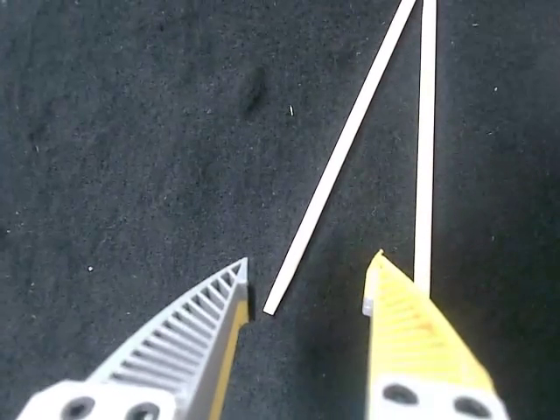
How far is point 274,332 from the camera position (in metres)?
0.157

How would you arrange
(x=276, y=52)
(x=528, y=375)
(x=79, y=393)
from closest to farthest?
(x=79, y=393) → (x=528, y=375) → (x=276, y=52)

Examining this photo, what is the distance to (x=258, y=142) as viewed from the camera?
0.584 feet

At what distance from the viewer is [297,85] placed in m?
0.182

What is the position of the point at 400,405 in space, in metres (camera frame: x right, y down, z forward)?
(0.023, 0.036, 0.071)

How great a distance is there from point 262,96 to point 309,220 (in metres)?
0.062

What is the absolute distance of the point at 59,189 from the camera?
0.189 meters

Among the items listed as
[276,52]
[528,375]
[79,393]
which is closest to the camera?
[79,393]

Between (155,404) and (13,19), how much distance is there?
23.9cm

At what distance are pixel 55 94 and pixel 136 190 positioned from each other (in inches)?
2.84

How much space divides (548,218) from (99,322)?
0.607 feet

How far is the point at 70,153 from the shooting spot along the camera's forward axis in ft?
0.632

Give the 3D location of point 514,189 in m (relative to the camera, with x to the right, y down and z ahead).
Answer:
(0.096, -0.006, 0.156)

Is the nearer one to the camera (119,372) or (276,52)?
(119,372)

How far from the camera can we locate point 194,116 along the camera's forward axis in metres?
0.186

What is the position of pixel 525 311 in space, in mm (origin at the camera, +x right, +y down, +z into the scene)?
(93, 39, 145)

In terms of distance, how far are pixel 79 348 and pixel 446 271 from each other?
0.153 m

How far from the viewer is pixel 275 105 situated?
0.181 meters

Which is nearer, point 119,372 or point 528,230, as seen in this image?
point 119,372

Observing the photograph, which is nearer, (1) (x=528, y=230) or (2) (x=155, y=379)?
(2) (x=155, y=379)

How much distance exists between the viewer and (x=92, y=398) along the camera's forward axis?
7.1 cm

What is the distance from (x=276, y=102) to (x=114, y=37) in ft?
0.315

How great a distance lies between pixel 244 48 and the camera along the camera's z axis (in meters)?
0.191
